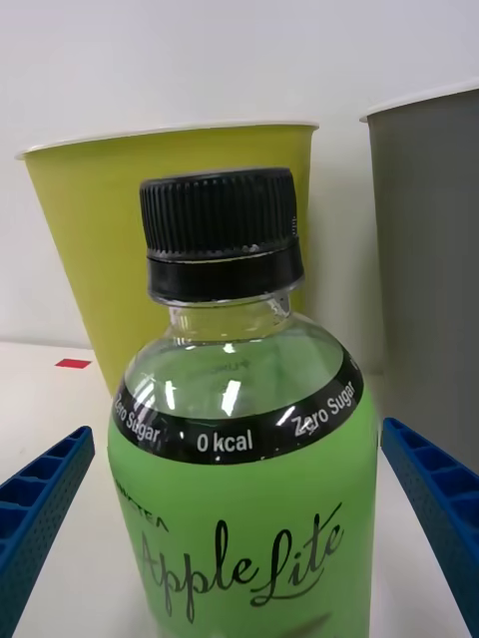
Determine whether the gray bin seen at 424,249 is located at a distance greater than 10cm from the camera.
Yes
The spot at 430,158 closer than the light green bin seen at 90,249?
Yes
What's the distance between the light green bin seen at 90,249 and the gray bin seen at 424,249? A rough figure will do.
Approx. 18cm
